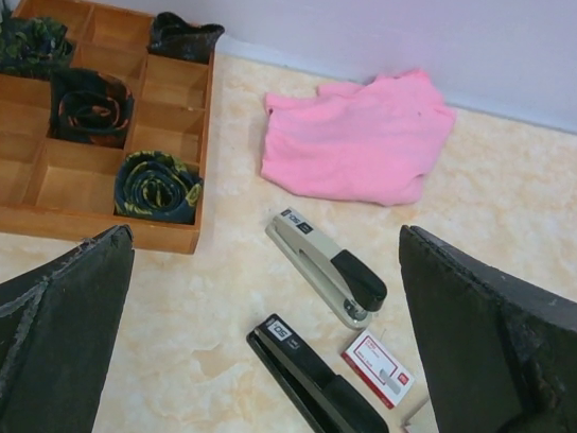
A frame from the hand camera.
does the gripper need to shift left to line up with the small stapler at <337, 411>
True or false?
false

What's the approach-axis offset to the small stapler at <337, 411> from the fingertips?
16 millimetres

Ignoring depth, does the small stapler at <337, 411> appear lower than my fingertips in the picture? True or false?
true

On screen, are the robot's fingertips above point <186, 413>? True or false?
true

